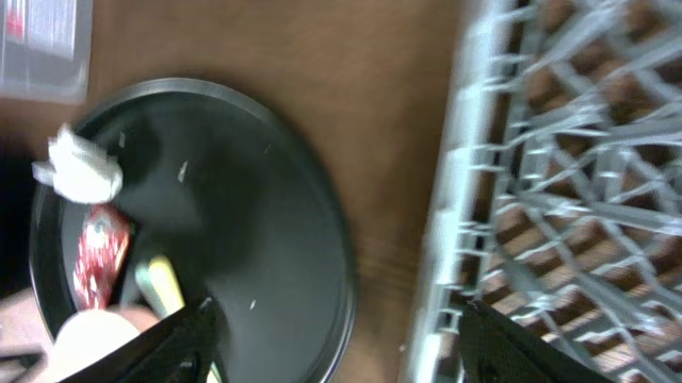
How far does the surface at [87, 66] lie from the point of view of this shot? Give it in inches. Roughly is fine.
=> 14in or so.
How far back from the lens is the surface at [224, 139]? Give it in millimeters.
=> Approximately 332mm.
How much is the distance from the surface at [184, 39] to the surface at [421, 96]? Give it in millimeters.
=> It's about 237mm.
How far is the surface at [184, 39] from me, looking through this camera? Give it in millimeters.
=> Around 339mm.
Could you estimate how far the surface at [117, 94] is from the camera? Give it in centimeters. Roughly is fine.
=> That's 34cm.
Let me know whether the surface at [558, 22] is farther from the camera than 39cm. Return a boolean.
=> False
